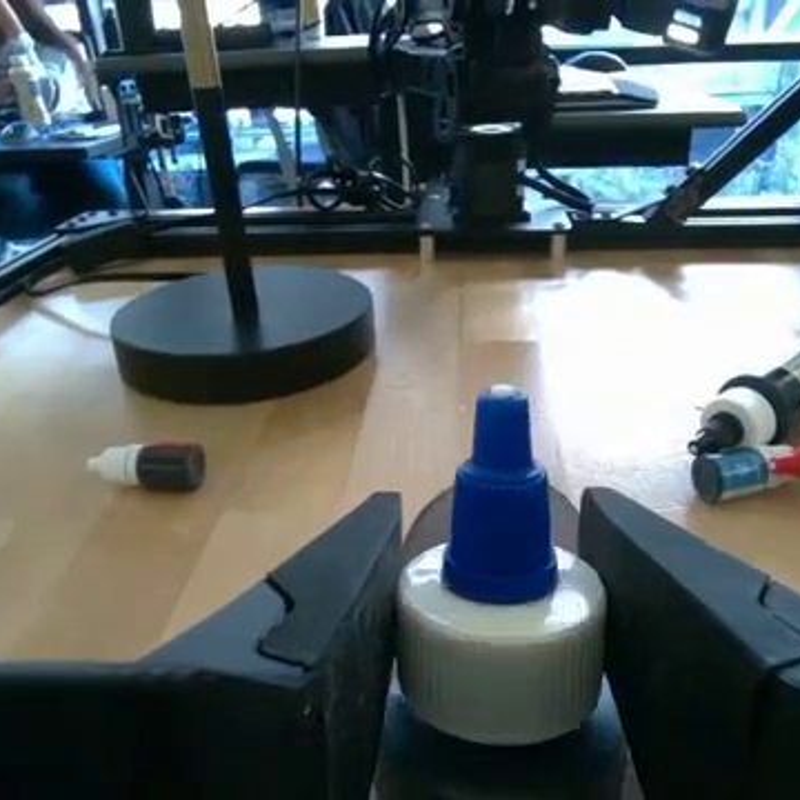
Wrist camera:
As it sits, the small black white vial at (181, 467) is 2 centimeters tall.
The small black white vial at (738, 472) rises 2 centimeters from the table.
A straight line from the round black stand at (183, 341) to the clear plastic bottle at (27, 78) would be 202 centimeters long.
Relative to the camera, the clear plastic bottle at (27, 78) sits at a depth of 195 centimeters.
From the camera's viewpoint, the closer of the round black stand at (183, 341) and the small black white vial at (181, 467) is the small black white vial.
